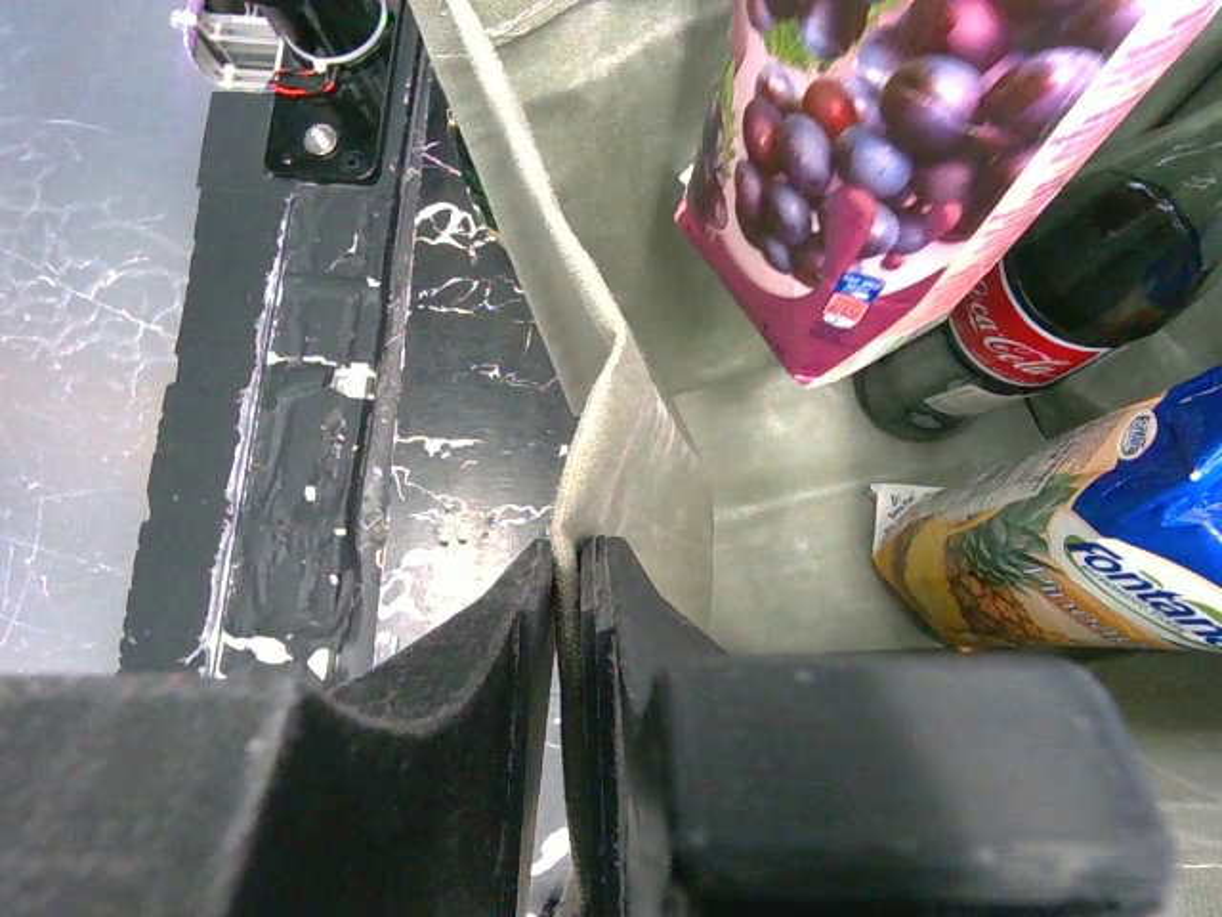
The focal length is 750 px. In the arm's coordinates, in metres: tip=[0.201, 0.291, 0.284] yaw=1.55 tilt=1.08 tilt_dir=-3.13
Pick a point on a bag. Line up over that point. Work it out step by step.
Bag: pixel (732, 472)
Spot straight below the gripper: (571, 550)
Offset right in the picture: about 0.068 m
Offset up in the picture: about 0.063 m
Picture right, in the arm's axes = (cos(yaw), sin(yaw)) = (cos(1.55), sin(1.55)) = (0.021, 1.000)
Picture up, in the arm's axes = (-sin(yaw), cos(yaw)) = (-1.000, 0.021)
Move = offset right * picture right + offset up * picture up = 0.068 * (0.021, 1.000) + 0.063 * (-1.000, 0.021) = (-0.062, 0.069) m
Goal = tip + move = (0.201, 0.291) + (-0.062, 0.069) = (0.139, 0.360) m
Distance to move = sqrt((-0.062)^2 + 0.069^2) = 0.093 m
Already lined up (within 0.02 m)? 0.093 >= 0.02, so no
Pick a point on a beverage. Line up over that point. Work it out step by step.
Beverage: pixel (1117, 256)
Spot straight below the gripper: (571, 550)
Offset right in the picture: about 0.162 m
Offset up in the picture: about 0.095 m
Picture right, in the arm's axes = (cos(yaw), sin(yaw)) = (cos(1.55), sin(1.55)) = (0.021, 1.000)
Picture up, in the arm's axes = (-sin(yaw), cos(yaw)) = (-1.000, 0.021)
Move = offset right * picture right + offset up * picture up = 0.162 * (0.021, 1.000) + 0.095 * (-1.000, 0.021) = (-0.092, 0.164) m
Goal = tip + move = (0.201, 0.291) + (-0.092, 0.164) = (0.109, 0.455) m
Distance to move = sqrt((-0.092)^2 + 0.164^2) = 0.188 m
Already lined up (within 0.02 m)? 0.188 >= 0.02, so no
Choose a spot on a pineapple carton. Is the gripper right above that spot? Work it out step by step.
Pineapple carton: pixel (1089, 543)
Spot straight below the gripper: (571, 550)
Offset right in the picture: about 0.151 m
Offset up in the picture: about 0.008 m
Picture right, in the arm's axes = (cos(yaw), sin(yaw)) = (cos(1.55), sin(1.55)) = (0.021, 1.000)
Picture up, in the arm's axes = (-sin(yaw), cos(yaw)) = (-1.000, 0.021)
Move = offset right * picture right + offset up * picture up = 0.151 * (0.021, 1.000) + 0.008 * (-1.000, 0.021) = (-0.005, 0.151) m
Goal = tip + move = (0.201, 0.291) + (-0.005, 0.151) = (0.196, 0.442) m
Distance to move = sqrt((-0.005)^2 + 0.151^2) = 0.151 m
Lined up (within 0.02 m)? 0.151 >= 0.02, so no
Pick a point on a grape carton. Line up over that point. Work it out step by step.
Grape carton: pixel (888, 142)
Spot straight below the gripper: (571, 550)
Offset right in the picture: about 0.065 m
Offset up in the picture: about 0.082 m
Picture right, in the arm's axes = (cos(yaw), sin(yaw)) = (cos(1.55), sin(1.55)) = (0.021, 1.000)
Picture up, in the arm's axes = (-sin(yaw), cos(yaw)) = (-1.000, 0.021)
Move = offset right * picture right + offset up * picture up = 0.065 * (0.021, 1.000) + 0.082 * (-1.000, 0.021) = (-0.081, 0.067) m
Goal = tip + move = (0.201, 0.291) + (-0.081, 0.067) = (0.120, 0.358) m
Distance to move = sqrt((-0.081)^2 + 0.067^2) = 0.105 m
Already lined up (within 0.02 m)? 0.105 >= 0.02, so no
